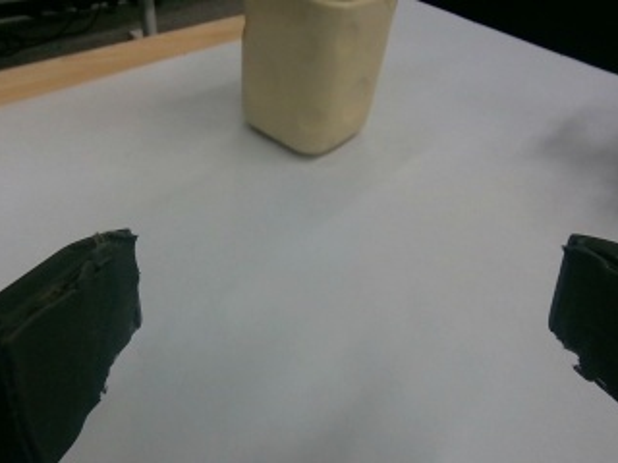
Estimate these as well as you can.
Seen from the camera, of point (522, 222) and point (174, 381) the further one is point (522, 222).
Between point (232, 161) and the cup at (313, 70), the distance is 0.086m.
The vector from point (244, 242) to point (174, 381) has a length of 0.090m.
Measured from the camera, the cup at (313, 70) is 0.262m away.
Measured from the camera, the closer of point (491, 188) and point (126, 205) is point (126, 205).
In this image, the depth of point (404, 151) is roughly 0.339m.
